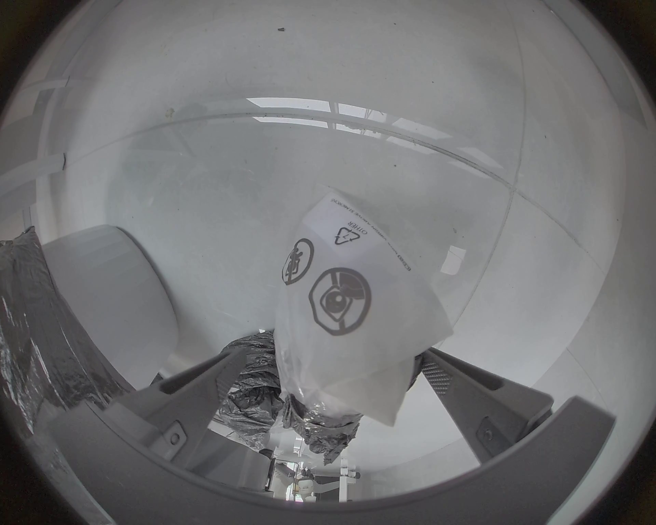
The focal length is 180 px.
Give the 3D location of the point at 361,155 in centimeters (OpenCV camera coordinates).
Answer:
(2.1, -6.5, 9.7)

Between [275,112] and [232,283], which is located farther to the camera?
[232,283]

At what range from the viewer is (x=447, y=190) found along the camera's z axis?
0.099 meters

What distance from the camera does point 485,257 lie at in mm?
114

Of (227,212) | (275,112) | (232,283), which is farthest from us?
(232,283)

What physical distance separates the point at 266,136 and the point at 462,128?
0.127m

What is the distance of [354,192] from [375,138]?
3.6 cm

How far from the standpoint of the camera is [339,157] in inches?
3.86

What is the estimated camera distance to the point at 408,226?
0.366ft

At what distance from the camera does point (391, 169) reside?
98mm

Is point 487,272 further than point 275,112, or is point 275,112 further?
point 487,272

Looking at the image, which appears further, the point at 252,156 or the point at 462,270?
the point at 462,270

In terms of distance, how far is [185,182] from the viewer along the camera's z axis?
0.107 meters

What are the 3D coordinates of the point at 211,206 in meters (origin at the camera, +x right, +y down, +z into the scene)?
(-0.085, -0.042, 0.114)

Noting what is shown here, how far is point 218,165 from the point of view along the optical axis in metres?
0.102

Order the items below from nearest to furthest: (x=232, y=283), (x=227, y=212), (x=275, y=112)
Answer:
(x=275, y=112) < (x=227, y=212) < (x=232, y=283)

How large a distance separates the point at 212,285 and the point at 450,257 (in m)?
0.202

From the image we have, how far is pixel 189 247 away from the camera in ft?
0.427

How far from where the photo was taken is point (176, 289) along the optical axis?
0.503ft

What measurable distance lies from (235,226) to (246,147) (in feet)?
0.182

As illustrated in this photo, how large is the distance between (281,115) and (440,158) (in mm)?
104

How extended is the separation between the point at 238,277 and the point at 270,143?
104 millimetres

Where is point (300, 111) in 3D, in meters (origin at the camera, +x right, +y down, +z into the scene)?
(-0.016, -0.092, 0.087)
